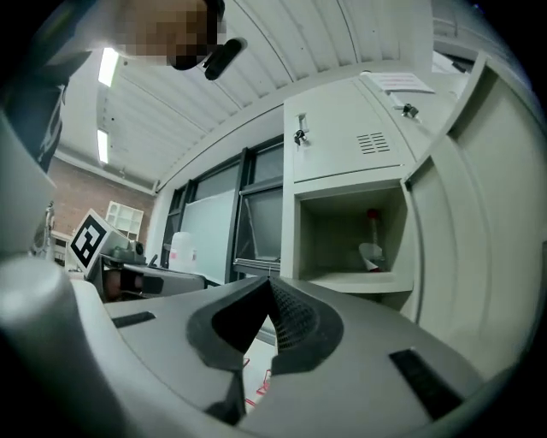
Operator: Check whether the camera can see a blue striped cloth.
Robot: no
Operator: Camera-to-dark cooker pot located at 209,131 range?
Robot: no dark cooker pot visible
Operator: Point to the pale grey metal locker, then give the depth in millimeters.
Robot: 342,171, 263 millimeters
